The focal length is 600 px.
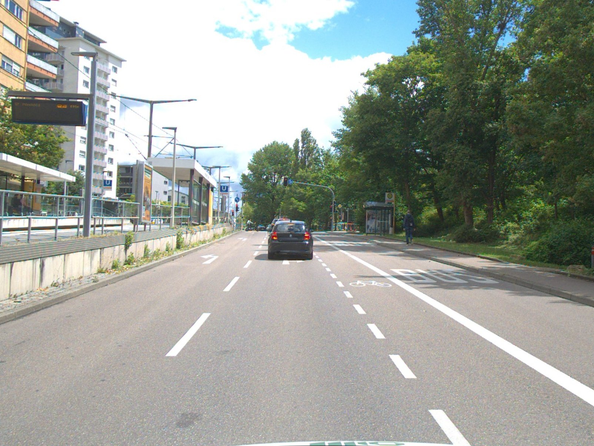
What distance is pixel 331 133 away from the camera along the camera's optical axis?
196 feet

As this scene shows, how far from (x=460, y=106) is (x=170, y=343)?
91.7 ft

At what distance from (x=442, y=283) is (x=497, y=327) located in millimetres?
5974

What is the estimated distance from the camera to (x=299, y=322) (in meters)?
8.93

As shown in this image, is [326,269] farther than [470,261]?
No

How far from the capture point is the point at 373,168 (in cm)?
4874

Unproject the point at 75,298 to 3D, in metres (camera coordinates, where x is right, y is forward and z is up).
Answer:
(-4.13, 11.42, -1.35)

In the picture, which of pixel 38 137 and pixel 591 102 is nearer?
pixel 591 102

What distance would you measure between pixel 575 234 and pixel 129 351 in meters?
19.8

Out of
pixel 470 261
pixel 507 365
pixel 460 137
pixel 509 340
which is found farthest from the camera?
pixel 460 137

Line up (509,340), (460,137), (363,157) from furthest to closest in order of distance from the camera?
(363,157), (460,137), (509,340)

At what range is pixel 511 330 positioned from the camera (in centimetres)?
829

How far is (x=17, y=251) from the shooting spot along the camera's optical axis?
1039 centimetres

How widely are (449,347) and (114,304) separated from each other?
610 centimetres

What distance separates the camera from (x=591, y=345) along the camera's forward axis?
23.9 feet

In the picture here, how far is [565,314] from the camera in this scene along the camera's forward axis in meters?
9.72

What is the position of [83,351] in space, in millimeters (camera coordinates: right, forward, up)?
(-2402, 6895, -1373)

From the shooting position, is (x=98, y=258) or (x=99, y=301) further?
(x=98, y=258)

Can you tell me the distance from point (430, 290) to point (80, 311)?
7.17 metres

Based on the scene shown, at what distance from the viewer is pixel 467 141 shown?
35.8 m

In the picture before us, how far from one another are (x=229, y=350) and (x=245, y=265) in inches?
495

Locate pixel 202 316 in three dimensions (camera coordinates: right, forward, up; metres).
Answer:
(-1.48, 9.49, -1.39)

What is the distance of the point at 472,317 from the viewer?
942 centimetres
